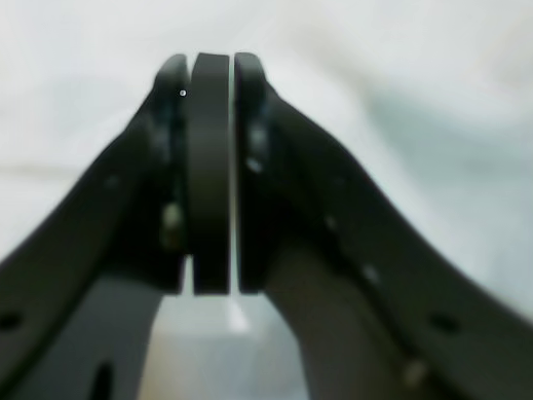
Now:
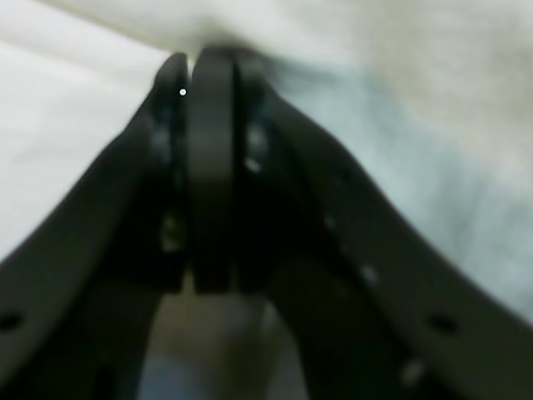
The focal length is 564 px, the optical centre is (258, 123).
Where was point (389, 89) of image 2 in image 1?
out of view
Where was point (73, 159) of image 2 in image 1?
hidden
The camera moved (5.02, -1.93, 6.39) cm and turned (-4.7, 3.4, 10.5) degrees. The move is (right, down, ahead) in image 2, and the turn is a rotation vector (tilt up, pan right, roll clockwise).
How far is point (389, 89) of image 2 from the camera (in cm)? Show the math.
Same point in image 1: out of view, so can't triangulate
Depth by eye: about 12.8 cm
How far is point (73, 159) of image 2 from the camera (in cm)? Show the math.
Same point in image 1: hidden, so can't triangulate
Depth by eye: about 13.3 cm
